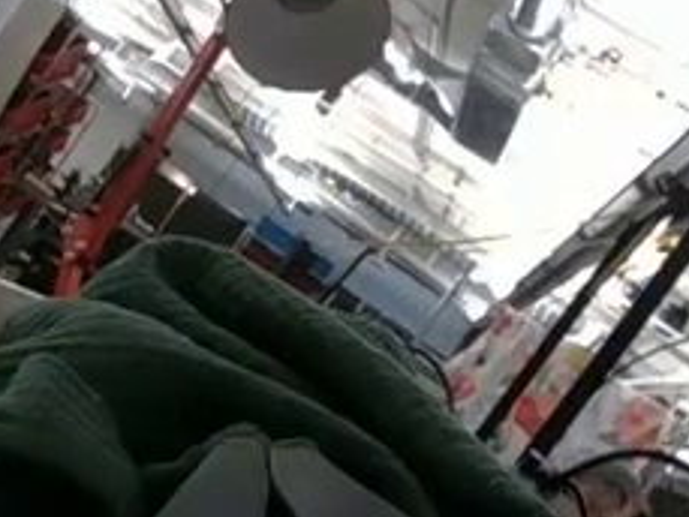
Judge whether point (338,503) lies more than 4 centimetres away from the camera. Yes
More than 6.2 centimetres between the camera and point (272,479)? Yes
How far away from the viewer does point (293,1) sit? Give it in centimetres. 76.1 centimetres
